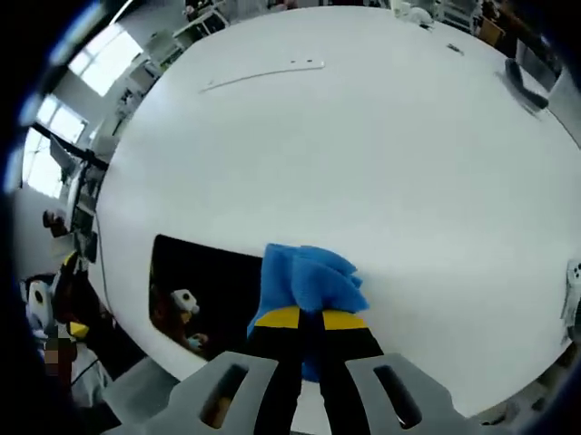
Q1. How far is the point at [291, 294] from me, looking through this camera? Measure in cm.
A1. I'd estimate 11 cm.

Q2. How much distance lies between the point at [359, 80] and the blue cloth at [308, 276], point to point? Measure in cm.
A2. My estimate is 31 cm.

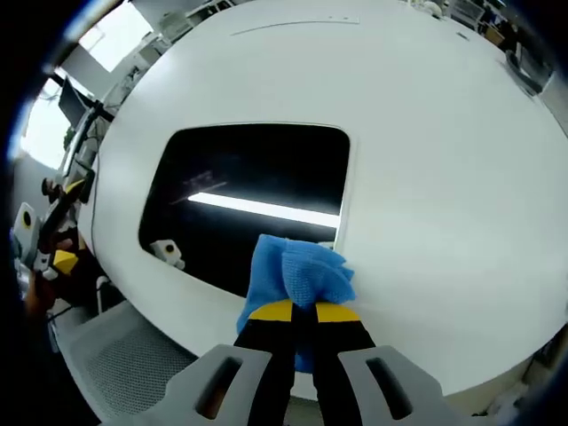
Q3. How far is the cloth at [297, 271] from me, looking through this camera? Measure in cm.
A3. I'd estimate 10 cm.

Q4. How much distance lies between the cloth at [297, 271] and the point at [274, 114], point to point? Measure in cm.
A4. My estimate is 16 cm.

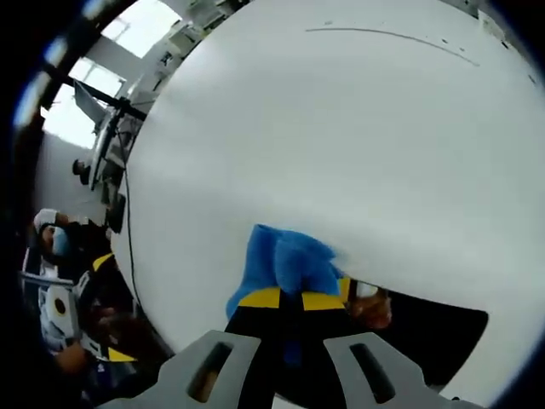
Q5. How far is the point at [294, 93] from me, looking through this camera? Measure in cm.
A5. I'd estimate 17 cm.

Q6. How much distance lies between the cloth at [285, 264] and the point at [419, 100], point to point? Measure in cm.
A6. My estimate is 19 cm.

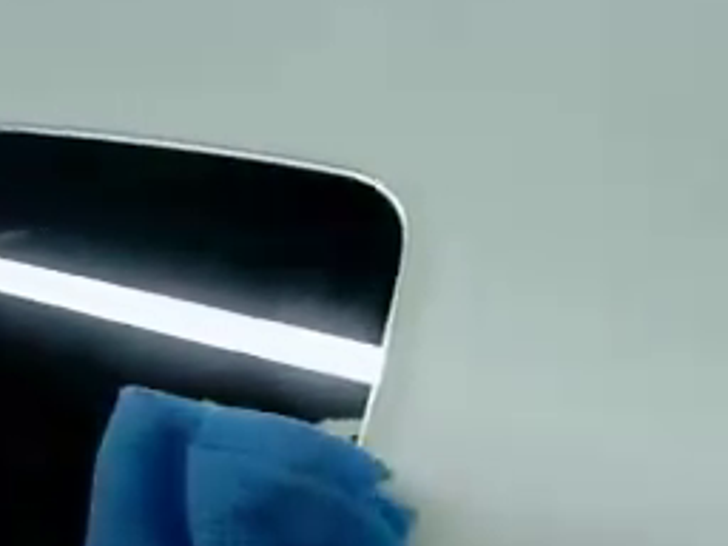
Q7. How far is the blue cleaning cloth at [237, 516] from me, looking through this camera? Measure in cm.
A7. I'd estimate 10 cm.

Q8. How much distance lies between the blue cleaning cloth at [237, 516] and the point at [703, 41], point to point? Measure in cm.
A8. My estimate is 21 cm.

